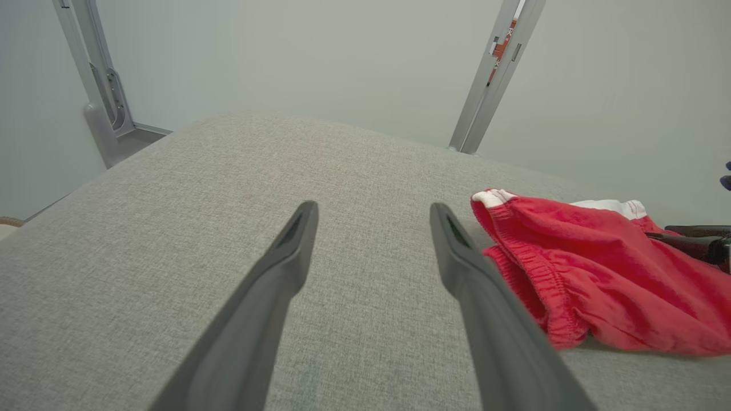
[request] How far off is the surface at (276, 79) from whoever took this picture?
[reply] 71.2 centimetres
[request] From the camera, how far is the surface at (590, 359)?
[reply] 18.1 centimetres
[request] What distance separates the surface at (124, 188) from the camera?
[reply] 25.3 centimetres
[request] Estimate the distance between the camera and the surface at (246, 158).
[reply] 30.5 centimetres
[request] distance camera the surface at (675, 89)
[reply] 54.6 centimetres
